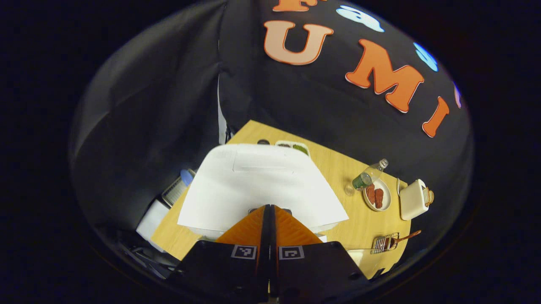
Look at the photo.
Prompt: I want to know how far the white rice cooker at x=262, y=185 is from the camera.
1. 21 centimetres
2. 34 centimetres
3. 13 centimetres
Response: 1

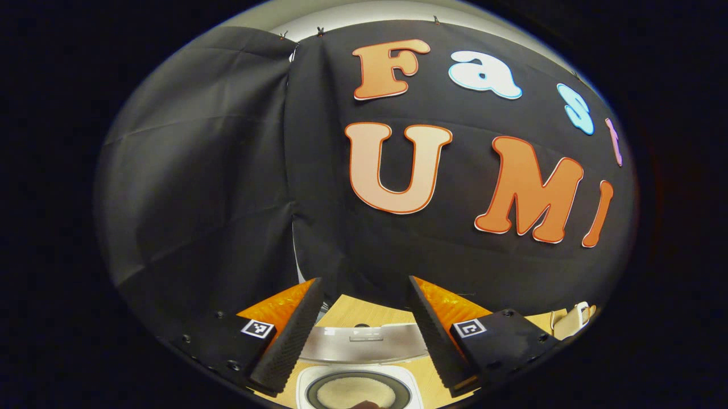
Prompt: I want to know how far the spot at pixel x=470, y=84 is from the camera.
1. 17 centimetres
2. 8 centimetres
3. 37 centimetres
Response: 3

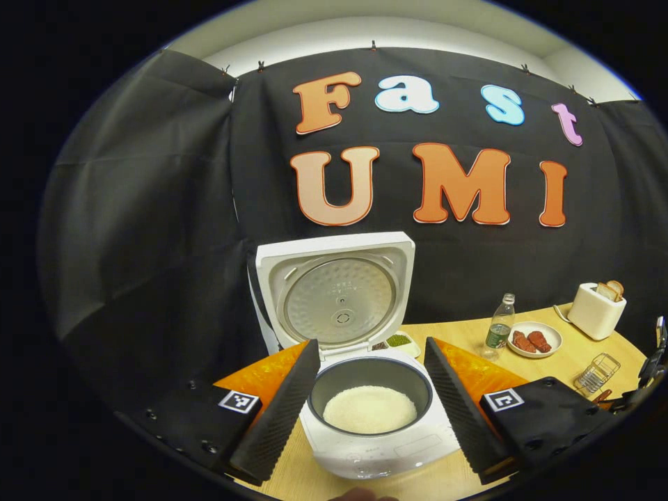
Prompt: I want to know how far the rice cooker at x=369, y=410 is from the camera.
1. 147 centimetres
2. 31 centimetres
3. 323 centimetres
4. 67 centimetres
Response: 2

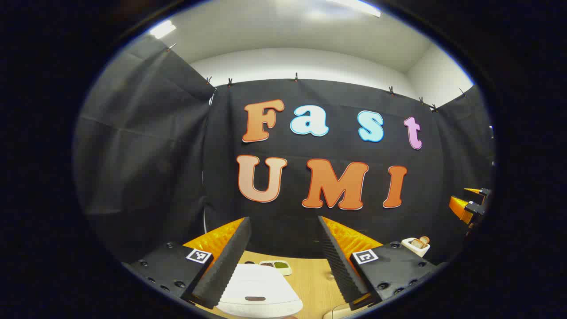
Prompt: I want to know how far the spot at pixel x=228, y=168 is from the camera.
1. 56 centimetres
2. 96 centimetres
3. 277 centimetres
4. 163 centimetres
Response: 2

